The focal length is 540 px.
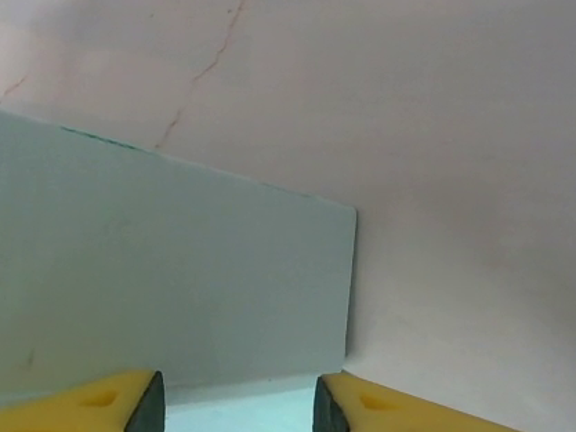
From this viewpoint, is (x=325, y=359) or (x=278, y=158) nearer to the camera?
(x=325, y=359)

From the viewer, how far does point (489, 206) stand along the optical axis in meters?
0.12

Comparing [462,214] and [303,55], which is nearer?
[462,214]

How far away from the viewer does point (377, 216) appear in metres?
0.14

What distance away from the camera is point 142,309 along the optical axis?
92 mm

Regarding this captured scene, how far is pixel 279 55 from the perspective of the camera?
15.5 cm

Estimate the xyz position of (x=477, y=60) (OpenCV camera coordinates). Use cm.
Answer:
(4.0, -3.4, 12.1)

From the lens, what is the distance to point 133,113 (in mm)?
198

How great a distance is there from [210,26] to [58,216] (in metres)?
0.11

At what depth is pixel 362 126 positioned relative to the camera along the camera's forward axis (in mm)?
138

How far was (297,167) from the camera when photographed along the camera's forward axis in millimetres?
150

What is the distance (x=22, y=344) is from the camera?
0.08 meters

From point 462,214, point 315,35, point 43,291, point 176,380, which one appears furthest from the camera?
point 315,35

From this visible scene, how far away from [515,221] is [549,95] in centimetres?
2.6

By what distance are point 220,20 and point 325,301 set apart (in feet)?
0.32

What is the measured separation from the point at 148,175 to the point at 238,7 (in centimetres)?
9.4

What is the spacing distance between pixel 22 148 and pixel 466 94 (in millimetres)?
92

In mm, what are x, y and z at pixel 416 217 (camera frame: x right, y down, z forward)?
(29, 0, 129)

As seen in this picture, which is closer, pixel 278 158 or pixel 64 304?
pixel 64 304

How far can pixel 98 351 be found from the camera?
0.09m

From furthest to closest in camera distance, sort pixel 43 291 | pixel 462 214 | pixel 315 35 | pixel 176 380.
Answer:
1. pixel 315 35
2. pixel 462 214
3. pixel 176 380
4. pixel 43 291

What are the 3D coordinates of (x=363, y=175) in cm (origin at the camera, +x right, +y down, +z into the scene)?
(1.9, -1.0, 13.8)

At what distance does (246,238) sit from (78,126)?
0.478 feet
